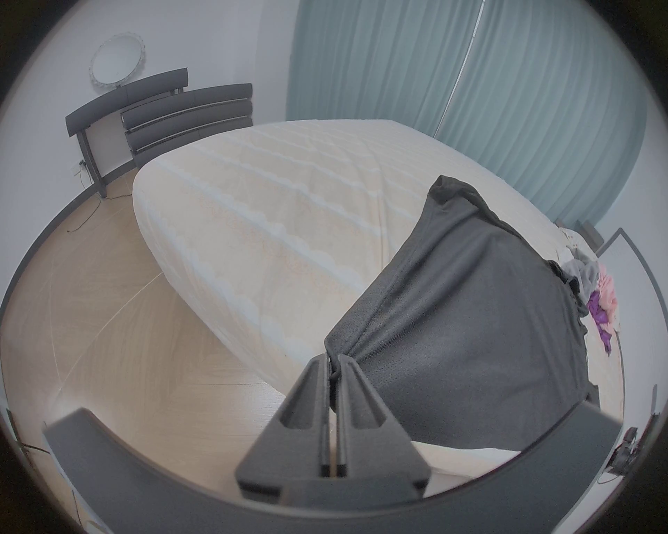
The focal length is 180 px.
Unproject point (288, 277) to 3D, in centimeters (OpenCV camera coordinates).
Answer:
(-3.8, 0.9, 14.9)

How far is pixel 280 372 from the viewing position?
0.135 meters

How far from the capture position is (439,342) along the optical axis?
0.436ft

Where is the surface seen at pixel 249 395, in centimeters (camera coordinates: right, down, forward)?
(-22.2, 33.9, 38.7)

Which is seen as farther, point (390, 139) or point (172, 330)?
point (390, 139)

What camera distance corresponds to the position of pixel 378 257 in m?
0.175

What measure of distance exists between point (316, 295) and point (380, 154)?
0.402 metres

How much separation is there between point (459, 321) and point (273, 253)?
7.36 inches

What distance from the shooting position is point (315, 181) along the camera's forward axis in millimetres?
243

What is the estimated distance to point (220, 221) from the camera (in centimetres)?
17.2

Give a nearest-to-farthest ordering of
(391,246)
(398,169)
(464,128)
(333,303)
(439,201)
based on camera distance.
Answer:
(333,303) → (391,246) → (439,201) → (398,169) → (464,128)

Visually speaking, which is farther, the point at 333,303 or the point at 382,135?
the point at 382,135

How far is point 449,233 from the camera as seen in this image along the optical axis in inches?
8.40

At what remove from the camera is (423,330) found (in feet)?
0.451

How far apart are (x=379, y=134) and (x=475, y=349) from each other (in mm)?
721

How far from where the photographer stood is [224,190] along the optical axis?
20.1 cm

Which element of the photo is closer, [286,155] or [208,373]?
[286,155]

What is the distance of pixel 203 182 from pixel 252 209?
0.358 ft

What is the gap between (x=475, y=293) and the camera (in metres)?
0.170

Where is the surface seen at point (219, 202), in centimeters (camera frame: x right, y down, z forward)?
(-13.6, -7.7, 18.7)

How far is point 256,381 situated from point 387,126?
1.202m

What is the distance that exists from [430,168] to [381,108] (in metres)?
1.383

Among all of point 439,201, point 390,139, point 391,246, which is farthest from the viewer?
point 390,139
